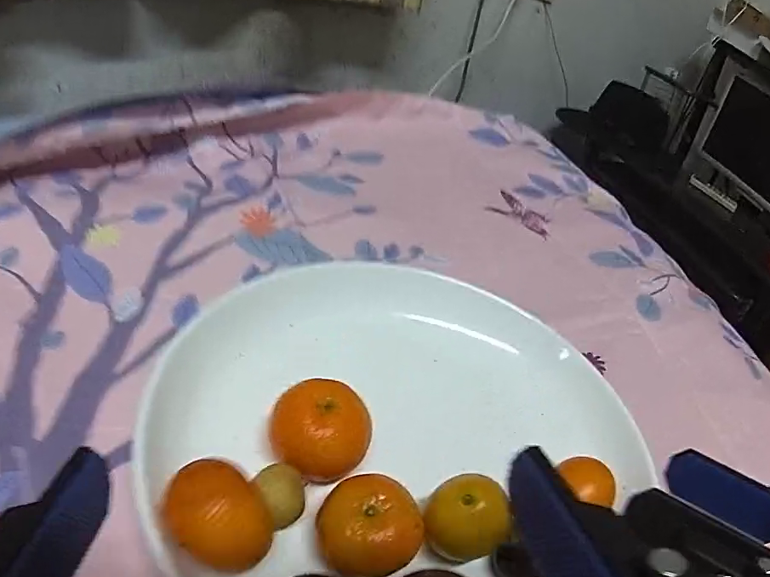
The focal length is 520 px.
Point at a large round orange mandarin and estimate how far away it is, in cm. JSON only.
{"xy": [322, 422], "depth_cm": 21.2}
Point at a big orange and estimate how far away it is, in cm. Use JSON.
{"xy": [368, 522], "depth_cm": 18.5}
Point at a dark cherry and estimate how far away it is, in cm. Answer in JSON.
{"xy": [510, 561], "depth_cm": 19.2}
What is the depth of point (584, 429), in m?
0.266
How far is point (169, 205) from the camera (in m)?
0.364
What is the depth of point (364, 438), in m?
0.218
